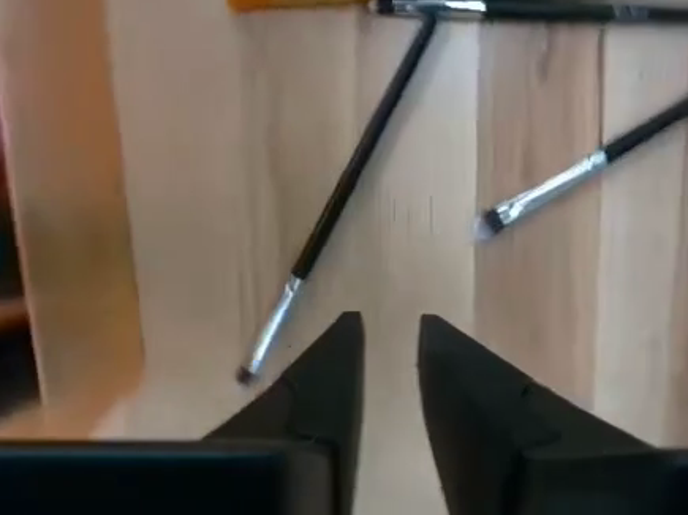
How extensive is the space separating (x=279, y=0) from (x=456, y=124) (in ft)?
0.26

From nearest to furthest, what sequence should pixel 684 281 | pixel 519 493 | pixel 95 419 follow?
pixel 519 493, pixel 95 419, pixel 684 281

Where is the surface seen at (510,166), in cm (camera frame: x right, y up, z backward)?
(5.9, 3.2, -18.3)

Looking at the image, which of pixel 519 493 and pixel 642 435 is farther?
pixel 642 435

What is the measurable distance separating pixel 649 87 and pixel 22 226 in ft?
0.66

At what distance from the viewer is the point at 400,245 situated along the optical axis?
18.8 cm

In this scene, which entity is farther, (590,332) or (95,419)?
(590,332)

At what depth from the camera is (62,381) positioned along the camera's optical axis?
0.14 meters

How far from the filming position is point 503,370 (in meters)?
0.08

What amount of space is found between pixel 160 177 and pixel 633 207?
17.3 centimetres

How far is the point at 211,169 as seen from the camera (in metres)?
0.19

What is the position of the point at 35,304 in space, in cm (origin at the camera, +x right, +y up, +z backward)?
(-8.0, -1.2, -13.2)

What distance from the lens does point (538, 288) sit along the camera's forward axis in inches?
7.27

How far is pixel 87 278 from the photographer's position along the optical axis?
161 mm

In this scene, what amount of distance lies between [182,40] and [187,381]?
0.13m

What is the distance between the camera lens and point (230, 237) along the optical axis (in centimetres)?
19.4

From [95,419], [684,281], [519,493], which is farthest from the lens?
[684,281]

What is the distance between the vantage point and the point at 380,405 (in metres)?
0.19

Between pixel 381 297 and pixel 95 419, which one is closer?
pixel 95 419

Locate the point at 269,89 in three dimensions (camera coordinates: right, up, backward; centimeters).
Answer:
(-2.7, 6.2, -18.8)

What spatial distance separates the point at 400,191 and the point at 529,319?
0.07 metres

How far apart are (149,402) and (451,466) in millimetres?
154

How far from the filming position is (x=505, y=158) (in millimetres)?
183
